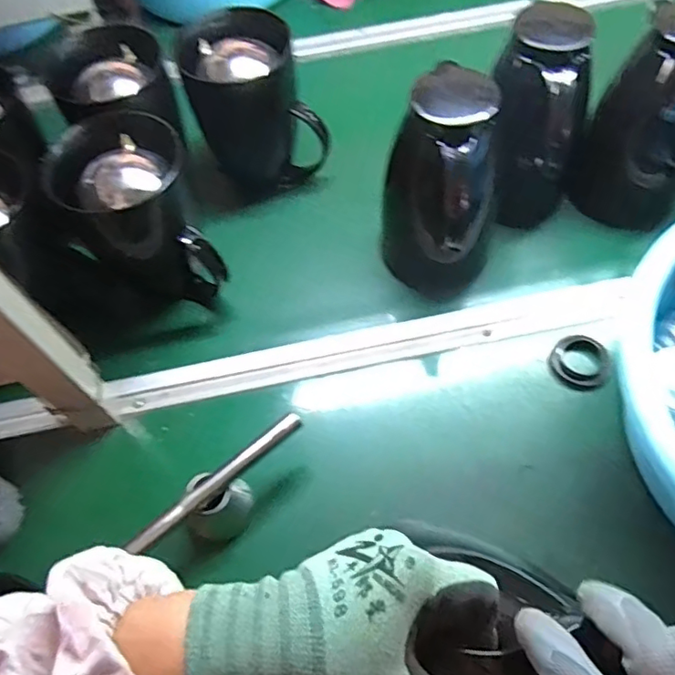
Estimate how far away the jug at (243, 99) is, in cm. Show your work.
Endpoints: (219, 10), (286, 185)
Actual size: about 21.7 cm
Apparent size = sqrt((286 - 219)^2 + (185 - 10)^2) = 187 px
Focal length: about 580 px
Depth = focal length * actual size / apparent size = 580 * 21.7 / 187 = 67.3 cm
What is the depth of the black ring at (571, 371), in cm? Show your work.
Endpoints: (547, 362), (609, 362)
Actual size: about 6.3 cm
Apparent size = 609 - 547 = 62 px
Depth = focal length * actual size / apparent size = 580 * 6.3 / 62 = 58.9 cm
